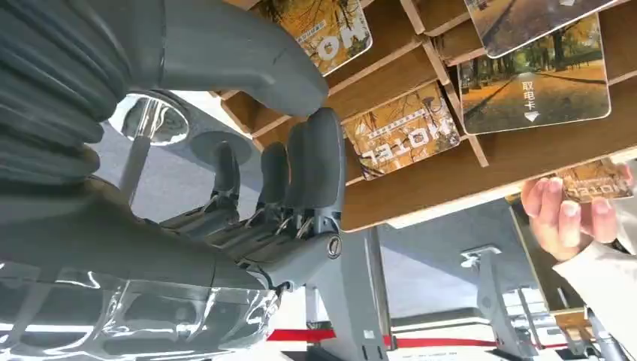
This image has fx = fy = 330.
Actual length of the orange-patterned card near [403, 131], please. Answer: 2.1 inches
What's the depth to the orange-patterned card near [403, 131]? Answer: 7.0 inches
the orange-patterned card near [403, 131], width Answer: 1.4 inches
